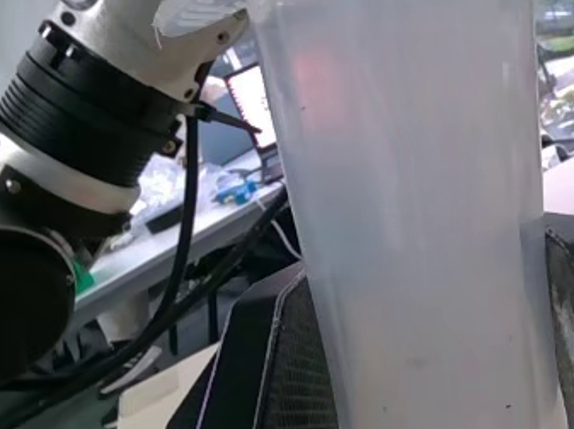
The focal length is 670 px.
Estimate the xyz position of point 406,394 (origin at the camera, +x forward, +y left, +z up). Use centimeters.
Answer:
(8.6, -1.6, -2.3)

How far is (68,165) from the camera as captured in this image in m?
0.25

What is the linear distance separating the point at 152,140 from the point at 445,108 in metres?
0.20

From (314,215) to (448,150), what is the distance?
0.02 m

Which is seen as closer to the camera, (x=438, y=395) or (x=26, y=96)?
(x=438, y=395)

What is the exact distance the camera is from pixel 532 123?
0.08 metres

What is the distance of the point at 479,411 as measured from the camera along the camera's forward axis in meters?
0.09

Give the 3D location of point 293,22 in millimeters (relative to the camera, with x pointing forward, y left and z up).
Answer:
(78, -1, 22)

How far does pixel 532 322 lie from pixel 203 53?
7.45 inches

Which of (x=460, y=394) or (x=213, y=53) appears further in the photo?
(x=213, y=53)

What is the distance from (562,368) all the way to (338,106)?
4.5 centimetres

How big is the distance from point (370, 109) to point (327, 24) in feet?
0.04

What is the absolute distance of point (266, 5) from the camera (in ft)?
0.26

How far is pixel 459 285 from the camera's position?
8.0cm

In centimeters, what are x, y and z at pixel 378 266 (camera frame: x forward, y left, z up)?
(8.1, -1.1, -0.6)

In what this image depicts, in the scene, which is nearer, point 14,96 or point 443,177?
point 443,177

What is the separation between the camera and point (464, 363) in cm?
8.3

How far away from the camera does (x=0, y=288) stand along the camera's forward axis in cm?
24.1

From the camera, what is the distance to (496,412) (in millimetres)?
86

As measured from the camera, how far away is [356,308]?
8.4cm
